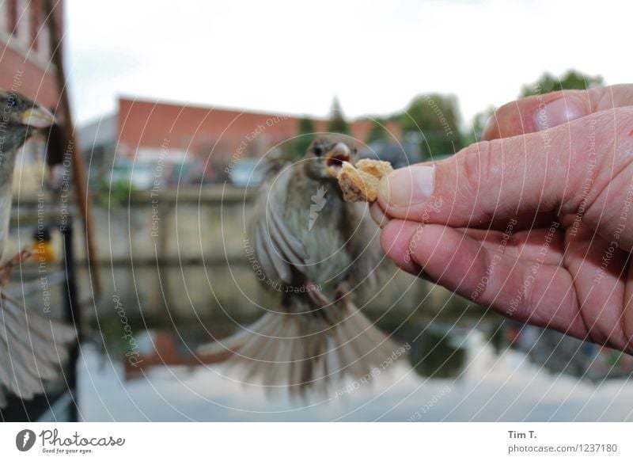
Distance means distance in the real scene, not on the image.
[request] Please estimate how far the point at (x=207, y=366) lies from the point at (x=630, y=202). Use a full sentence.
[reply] The 3D distance between the point at (x=207, y=366) and the point at (x=630, y=202) comes to 0.233 meters.
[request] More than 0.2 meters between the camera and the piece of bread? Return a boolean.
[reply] True
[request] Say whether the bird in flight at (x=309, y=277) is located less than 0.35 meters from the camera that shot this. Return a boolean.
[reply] False
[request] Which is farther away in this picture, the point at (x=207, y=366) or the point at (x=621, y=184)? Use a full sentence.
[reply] When the point at (x=207, y=366) and the point at (x=621, y=184) are compared by camera distance, the farther is the point at (x=207, y=366).
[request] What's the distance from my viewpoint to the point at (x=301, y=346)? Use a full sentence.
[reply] The camera is separated from the point at (x=301, y=346) by 0.477 meters.
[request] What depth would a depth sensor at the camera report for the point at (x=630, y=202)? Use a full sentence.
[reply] Looking through the camera, the point at (x=630, y=202) is about 0.403 meters away.
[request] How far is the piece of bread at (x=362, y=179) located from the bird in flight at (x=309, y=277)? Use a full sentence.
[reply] A straight line from the piece of bread at (x=362, y=179) to the bird in flight at (x=309, y=277) would be 0.077 meters long.
